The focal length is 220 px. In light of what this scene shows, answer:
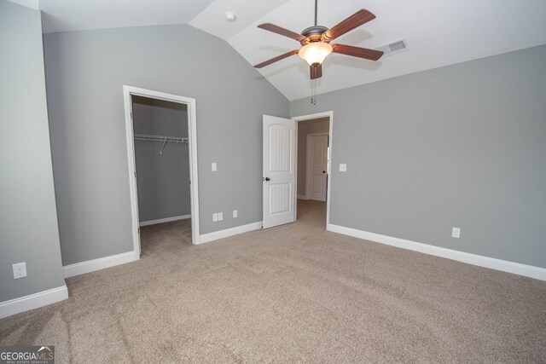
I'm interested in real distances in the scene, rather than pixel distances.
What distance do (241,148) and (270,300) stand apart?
2471mm

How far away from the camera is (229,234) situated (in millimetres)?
3682

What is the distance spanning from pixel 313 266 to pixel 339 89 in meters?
2.90

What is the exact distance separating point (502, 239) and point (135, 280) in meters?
4.16

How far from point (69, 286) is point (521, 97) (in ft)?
16.9

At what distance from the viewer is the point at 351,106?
12.0 ft

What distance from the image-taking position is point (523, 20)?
210 centimetres

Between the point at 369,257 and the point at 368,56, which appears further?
the point at 369,257

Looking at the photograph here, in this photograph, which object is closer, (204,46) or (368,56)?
(368,56)

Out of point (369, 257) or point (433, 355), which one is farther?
point (369, 257)

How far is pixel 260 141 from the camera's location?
4.02m

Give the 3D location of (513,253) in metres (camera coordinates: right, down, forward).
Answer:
(2.75, 0.82, 2.52)

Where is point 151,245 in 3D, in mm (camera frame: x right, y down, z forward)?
(-1806, 951, 3268)

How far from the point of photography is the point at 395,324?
5.59 feet

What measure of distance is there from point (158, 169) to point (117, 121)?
2060 mm

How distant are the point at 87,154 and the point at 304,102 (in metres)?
3.45

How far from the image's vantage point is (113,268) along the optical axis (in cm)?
258

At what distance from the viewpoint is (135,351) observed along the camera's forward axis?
1453 millimetres

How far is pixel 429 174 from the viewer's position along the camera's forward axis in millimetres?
3008

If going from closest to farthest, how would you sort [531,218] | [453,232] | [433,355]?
[433,355] < [531,218] < [453,232]

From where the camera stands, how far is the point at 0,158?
171 centimetres

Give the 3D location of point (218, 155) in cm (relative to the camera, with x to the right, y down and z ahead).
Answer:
(-86, -42, 348)

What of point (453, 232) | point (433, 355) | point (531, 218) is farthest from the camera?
point (453, 232)
